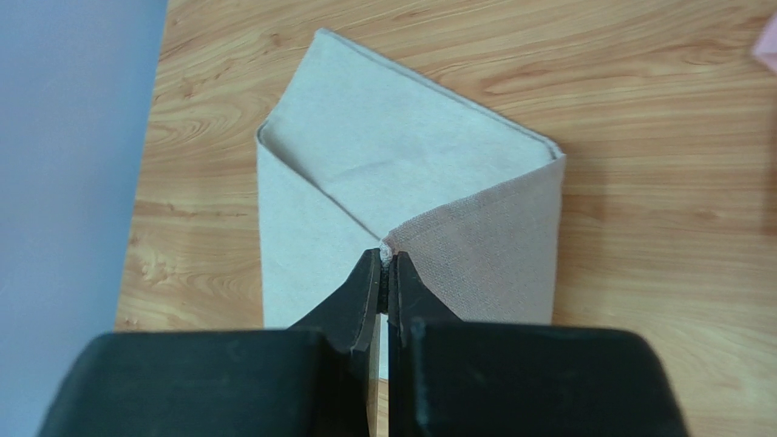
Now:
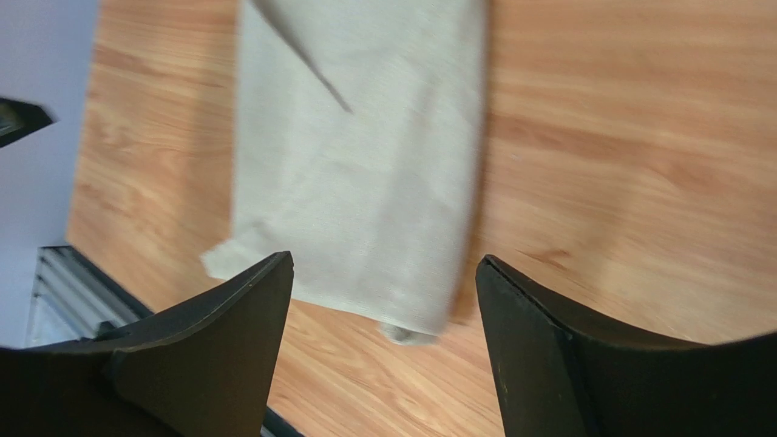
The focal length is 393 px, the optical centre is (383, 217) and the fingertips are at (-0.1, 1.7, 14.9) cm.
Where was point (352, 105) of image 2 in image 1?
[352, 210]
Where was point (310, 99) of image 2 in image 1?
[319, 211]
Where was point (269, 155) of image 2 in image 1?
[291, 261]
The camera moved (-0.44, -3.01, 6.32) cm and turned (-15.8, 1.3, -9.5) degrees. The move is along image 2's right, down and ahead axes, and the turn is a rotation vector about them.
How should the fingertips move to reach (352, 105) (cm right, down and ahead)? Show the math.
In image 1: (352, 210)
Lens distortion: small
With the camera's turn undone = (352, 210) rotated by (15.8, -1.3, 9.5) degrees = (352, 92)
Shift in y = 92 - 105 = -13 px
Pixels from centre = 92 - 217 = -125 px
Depth = (focal length * move down - pixels from centre * move ahead) / shift = (393 * (-3.01) - (-125) * 6.32) / (-13) = (-1182.93 - (-790)) / (-13) = -392.93 / (-13) = 30.2 cm
Right of the camera = (x - centre x) * depth / focal length = (352 - 383) * 30.2 / 393 = -2.4 cm
Down from the camera = (y - centre y) * depth / focal length = (105 - 217) * 30.2 / 393 = -8.6 cm
From the fingertips = (right, down, depth) - fingertips = (-2.4, -8.6, 30.2) - (-0.1, 1.7, 14.9) = (-2.3, -10.3, 15.3) cm
Is that point where the fingertips would close? no
